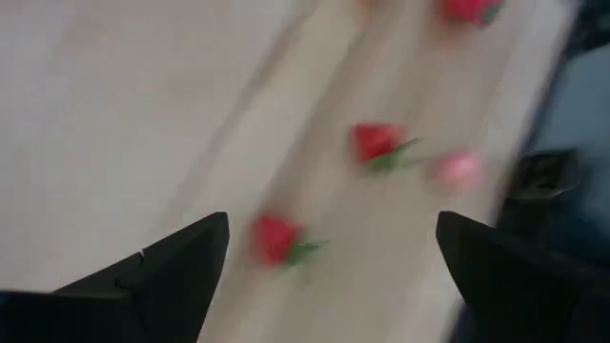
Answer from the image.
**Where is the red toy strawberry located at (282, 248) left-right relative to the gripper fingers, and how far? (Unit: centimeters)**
Left 2.6 centimeters.

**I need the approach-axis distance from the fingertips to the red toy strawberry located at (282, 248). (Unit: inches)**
2.9 inches.

